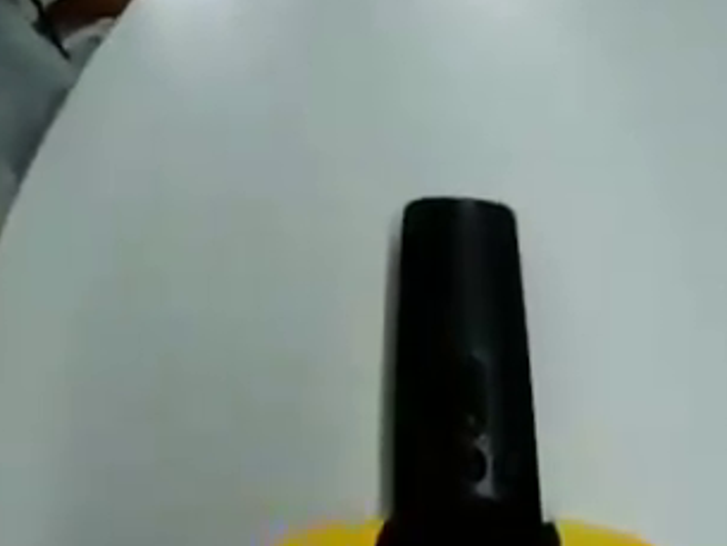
The range from the camera to pixel (179, 187) is 20.2 centimetres.
The distance from the camera to pixel (480, 303) is 12.9 centimetres.
Along the camera's viewing axis, pixel (401, 32) is 23.8 centimetres out.
In the depth comparison of pixel (287, 108) and pixel (575, 308), the closer one is pixel (575, 308).
The camera's distance to pixel (308, 172) comes out to 19.3 centimetres.
The segment joining pixel (179, 187) and pixel (287, 108) has a length of 5.8 centimetres.
